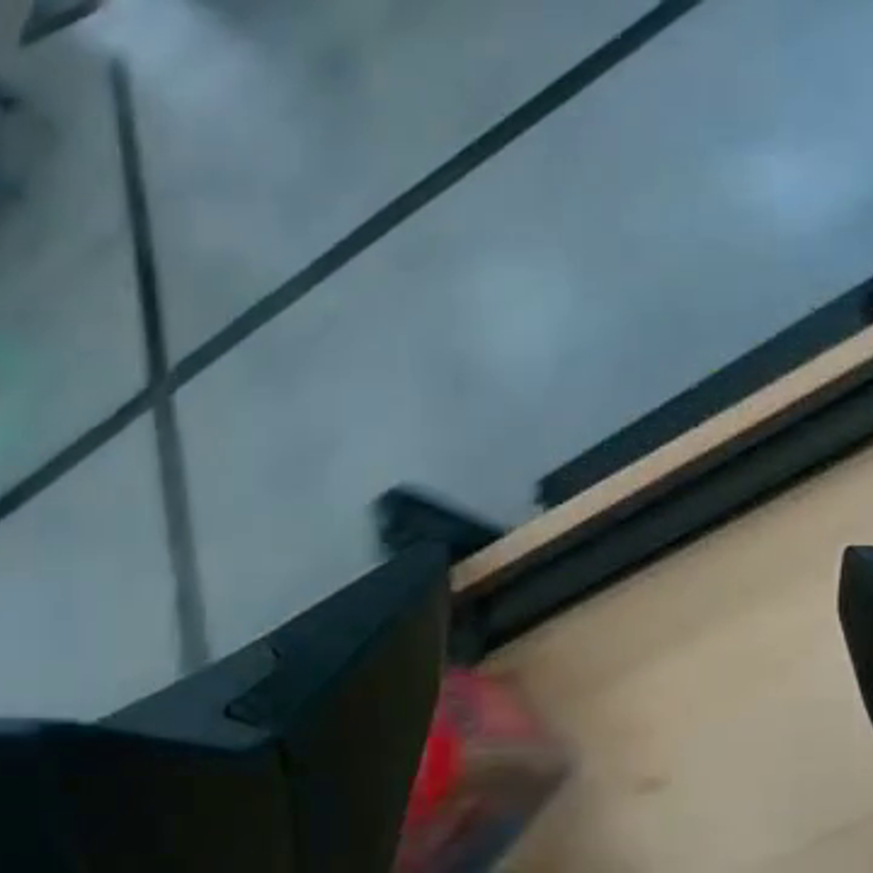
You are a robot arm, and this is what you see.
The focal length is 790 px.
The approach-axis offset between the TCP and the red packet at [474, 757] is 8 cm.
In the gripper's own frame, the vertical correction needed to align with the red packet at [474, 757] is 10 cm down.
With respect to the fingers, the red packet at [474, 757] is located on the left.
